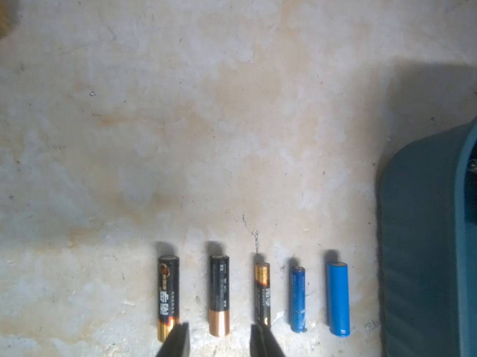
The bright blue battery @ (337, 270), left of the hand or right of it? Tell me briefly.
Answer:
In this image, the bright blue battery @ (337, 270) sits on the gripper's right.
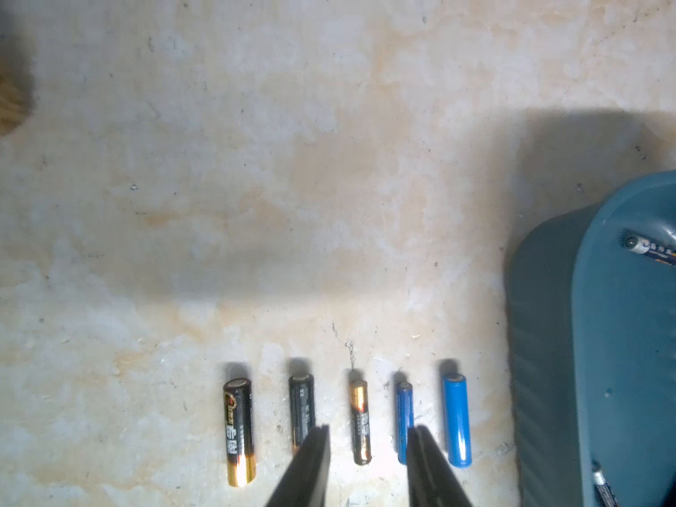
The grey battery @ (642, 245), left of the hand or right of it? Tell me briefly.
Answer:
In this image, the grey battery @ (642, 245) sits on the gripper's right.
